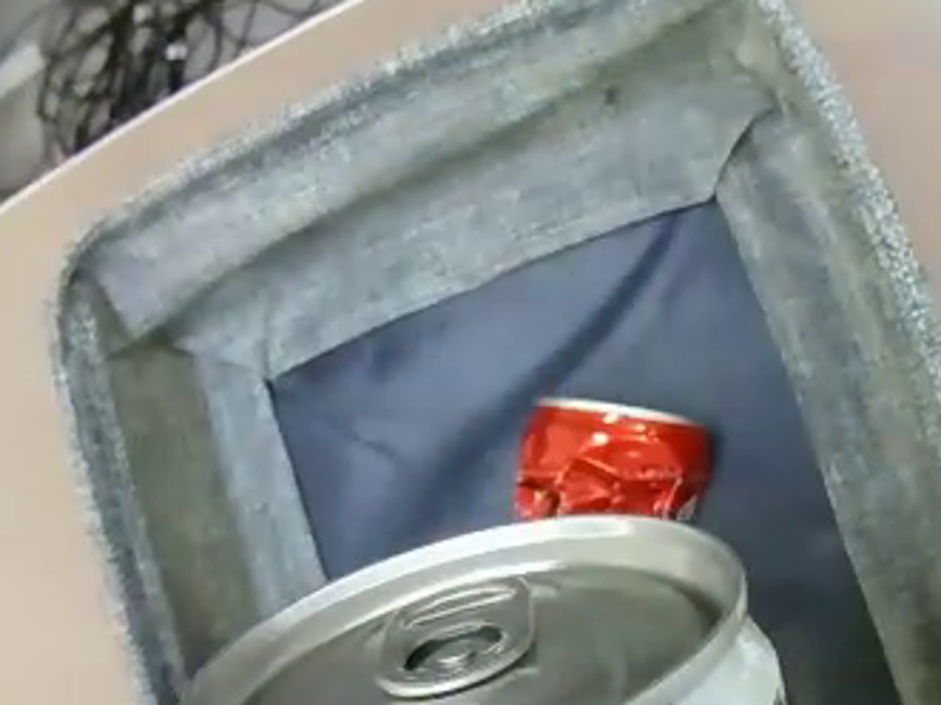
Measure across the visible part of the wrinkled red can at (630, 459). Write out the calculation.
True size ≈ 5.3 cm
Opposite edges: (518, 459), (714, 459)
Size in the image = 714 - 518 = 196 px
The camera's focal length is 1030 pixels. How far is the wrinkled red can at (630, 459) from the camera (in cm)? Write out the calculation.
Depth = focal length · true size / size in the image = 1030 · 5.3 / 196 = 27.9 cm
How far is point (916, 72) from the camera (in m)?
0.297
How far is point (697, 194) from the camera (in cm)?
30.3
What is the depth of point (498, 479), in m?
0.318
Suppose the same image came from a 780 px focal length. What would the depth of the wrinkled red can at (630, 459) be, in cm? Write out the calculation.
Depth = focal length · true size / size in the image = 780 · 5.3 / 196 = 21.1 cm
